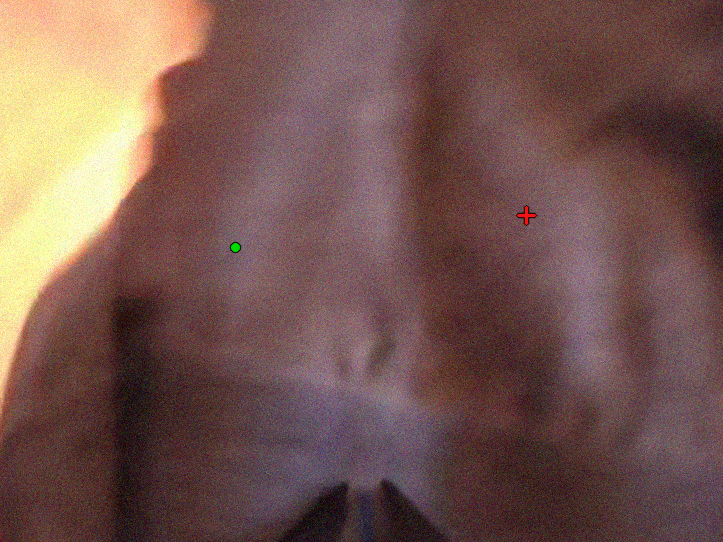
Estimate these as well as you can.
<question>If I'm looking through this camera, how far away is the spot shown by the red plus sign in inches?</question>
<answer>7.1</answer>
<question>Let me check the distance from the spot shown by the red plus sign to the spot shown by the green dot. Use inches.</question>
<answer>2.2</answer>
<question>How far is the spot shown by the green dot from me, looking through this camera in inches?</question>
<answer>6.6</answer>
